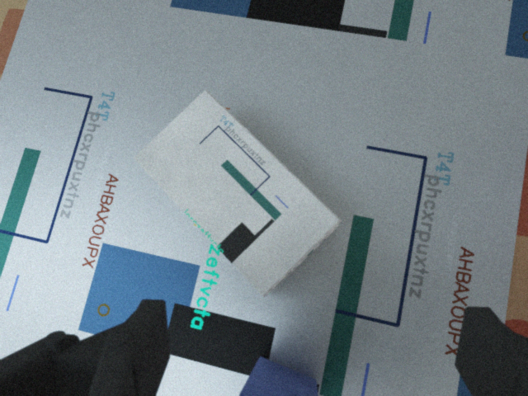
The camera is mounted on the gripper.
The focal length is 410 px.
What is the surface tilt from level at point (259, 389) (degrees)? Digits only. 90
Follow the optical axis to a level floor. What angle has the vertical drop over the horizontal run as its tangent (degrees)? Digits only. 78
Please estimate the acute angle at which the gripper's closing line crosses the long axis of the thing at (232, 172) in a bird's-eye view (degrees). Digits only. 45
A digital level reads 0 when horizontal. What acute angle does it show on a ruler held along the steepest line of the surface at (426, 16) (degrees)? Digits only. 0
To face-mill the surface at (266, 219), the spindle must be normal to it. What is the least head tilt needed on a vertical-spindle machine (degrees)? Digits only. 0
